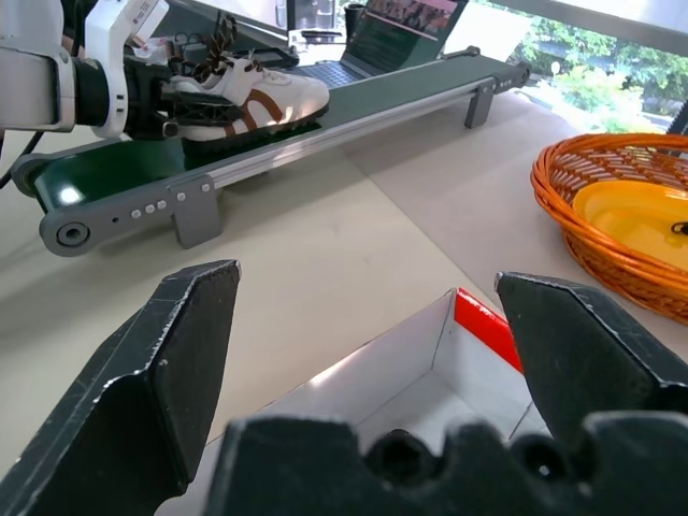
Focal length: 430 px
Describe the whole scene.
Dark gripper jaws frame the near edge of the view, with an empty-looking white box with a red edge between them on a pale table. Behind them, another robot arm reaches to a white and brown shoe on a green conveyor belt, with a laptop further back. An orange wicker basket holding something yellow sits on the right, and greenery shows through a window.

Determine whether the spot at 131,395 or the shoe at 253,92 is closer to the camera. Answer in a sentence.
When the spot at 131,395 and the shoe at 253,92 are compared by distance to the camera, the closer is the spot at 131,395.

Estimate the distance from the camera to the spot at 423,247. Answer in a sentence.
In this image, the depth of the spot at 423,247 is roughly 40.7cm.

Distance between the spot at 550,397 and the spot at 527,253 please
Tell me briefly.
Straight-line distance, the spot at 550,397 to the spot at 527,253: 35.3cm.

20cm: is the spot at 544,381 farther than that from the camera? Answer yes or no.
No.

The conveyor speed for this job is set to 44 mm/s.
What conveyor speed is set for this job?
The conveyor speed is set to 44 mm/s.

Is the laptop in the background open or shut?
The laptop is open.

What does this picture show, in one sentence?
It shows a gripper's view of a table with a box, a wicker basket, and a conveyor belt where another robot arm is at a shoe.

